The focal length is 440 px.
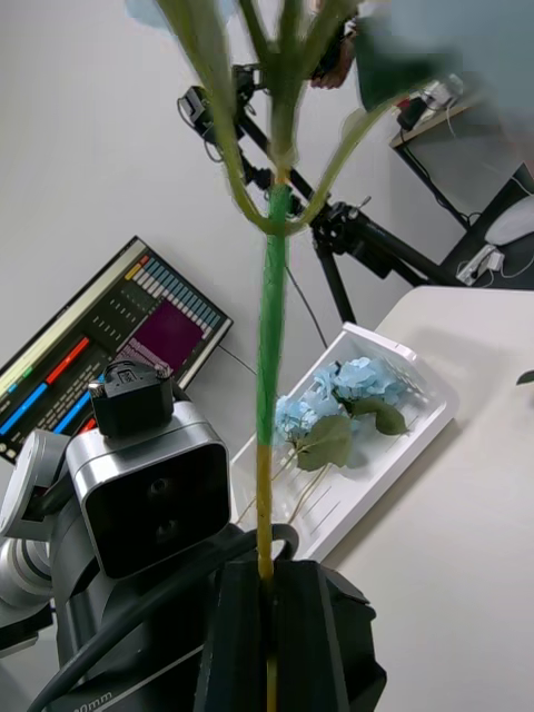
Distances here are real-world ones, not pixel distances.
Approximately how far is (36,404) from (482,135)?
2.564 metres

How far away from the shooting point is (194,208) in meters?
2.110

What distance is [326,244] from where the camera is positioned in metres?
1.086

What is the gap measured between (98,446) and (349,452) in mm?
666

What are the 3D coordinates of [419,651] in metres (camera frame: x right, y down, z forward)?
(0.162, 0.301, 0.442)

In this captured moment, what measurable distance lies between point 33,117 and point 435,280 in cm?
185.4

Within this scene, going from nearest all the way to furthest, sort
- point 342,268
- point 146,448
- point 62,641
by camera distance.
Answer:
point 146,448 < point 62,641 < point 342,268

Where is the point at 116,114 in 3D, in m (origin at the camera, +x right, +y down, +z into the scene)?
(-0.651, -1.093, 1.944)

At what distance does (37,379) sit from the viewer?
1.741m

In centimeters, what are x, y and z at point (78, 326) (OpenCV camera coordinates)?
(-77.7, -13.2, 185.3)

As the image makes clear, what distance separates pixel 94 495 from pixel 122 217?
7.048ft

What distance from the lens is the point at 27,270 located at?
2010 mm

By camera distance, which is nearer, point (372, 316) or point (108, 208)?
point (108, 208)

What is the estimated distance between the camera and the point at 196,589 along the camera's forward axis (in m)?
0.152

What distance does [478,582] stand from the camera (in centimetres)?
44.0

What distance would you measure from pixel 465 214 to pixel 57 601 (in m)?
2.754

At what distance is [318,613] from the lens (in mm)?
85

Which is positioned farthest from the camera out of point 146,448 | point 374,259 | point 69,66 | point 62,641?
point 69,66

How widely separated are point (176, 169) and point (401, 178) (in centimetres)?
120.7

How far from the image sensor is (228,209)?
2.146m

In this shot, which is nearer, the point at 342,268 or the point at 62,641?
the point at 62,641

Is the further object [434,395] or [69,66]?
[69,66]

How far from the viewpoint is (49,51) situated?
6.003 feet
